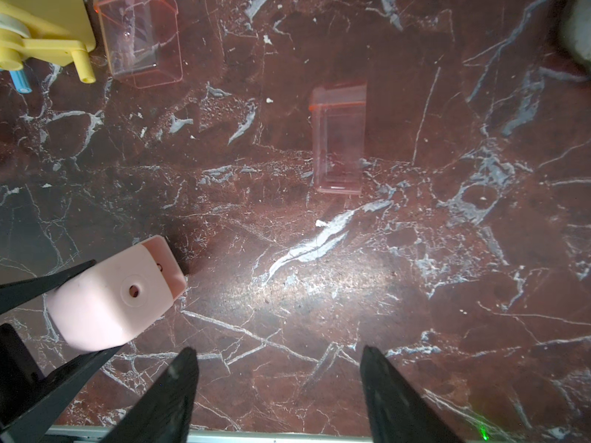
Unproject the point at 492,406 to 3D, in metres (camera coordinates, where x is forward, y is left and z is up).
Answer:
(0.215, -0.158, -0.139)

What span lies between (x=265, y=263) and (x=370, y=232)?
94 millimetres

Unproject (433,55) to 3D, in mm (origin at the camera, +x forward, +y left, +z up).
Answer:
(172, -92, 103)

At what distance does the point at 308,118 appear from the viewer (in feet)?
0.636

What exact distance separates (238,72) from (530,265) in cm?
25.4

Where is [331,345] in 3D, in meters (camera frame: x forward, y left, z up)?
(0.231, -0.031, -0.105)

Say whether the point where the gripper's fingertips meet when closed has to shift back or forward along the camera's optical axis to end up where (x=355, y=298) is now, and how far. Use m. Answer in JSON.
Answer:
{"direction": "forward", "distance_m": 0.122}

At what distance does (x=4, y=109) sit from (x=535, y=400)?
55.6 cm

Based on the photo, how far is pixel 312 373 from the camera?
241 mm

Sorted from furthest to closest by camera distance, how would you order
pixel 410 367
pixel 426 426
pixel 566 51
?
pixel 410 367
pixel 566 51
pixel 426 426

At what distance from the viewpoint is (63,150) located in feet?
0.793

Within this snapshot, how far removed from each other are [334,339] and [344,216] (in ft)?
0.349

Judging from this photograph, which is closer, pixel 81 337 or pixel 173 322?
pixel 81 337

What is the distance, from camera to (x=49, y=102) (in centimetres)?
23.3

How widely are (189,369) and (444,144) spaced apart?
197 millimetres

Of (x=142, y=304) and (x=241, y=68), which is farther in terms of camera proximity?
(x=241, y=68)

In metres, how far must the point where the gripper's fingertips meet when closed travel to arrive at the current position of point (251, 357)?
0.178

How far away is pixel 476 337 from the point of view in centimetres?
20.6

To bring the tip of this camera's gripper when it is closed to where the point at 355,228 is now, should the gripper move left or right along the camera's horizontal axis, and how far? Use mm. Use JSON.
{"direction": "right", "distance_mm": 54}

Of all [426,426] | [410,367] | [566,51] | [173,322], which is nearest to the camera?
[426,426]

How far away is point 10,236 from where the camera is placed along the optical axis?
0.282 m

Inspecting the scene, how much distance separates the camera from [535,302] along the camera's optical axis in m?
0.193

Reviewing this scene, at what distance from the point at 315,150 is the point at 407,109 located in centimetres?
6.9

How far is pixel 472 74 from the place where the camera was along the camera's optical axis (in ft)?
0.559

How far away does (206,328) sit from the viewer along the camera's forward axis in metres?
0.254

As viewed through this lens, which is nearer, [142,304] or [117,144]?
[142,304]

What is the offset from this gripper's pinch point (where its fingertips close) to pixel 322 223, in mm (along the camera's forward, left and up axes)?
(113, -28, 48)
